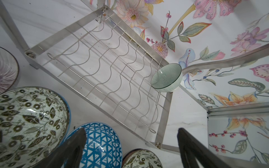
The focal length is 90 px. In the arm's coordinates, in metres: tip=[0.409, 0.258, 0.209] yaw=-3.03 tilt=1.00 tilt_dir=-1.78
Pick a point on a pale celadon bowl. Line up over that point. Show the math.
Pale celadon bowl: pixel (166, 78)
Where the gripper would land: (101, 130)
Gap right in the picture ≈ 0.211 m
Gap up in the picture ≈ 0.157 m
Picture right, in the arm's axes = (cos(yaw), sin(yaw)) = (cos(-3.03), sin(-3.03)) = (-0.994, -0.111)
Picture up, in the arm's axes = (-sin(yaw), cos(yaw)) = (0.111, -0.994)
Move = gap right × picture right + gap up × picture up = 0.211 × (-0.994, -0.111) + 0.157 × (0.111, -0.994) = (-0.192, -0.179) m
Target = tip + move = (0.409, 0.258) + (-0.192, -0.179) = (0.217, 0.079) m
Distance to move = √((-0.192)² + (-0.179)²) = 0.262 m
Lined up before the move (within 0.02 m)? 0.262 ≥ 0.02, so no
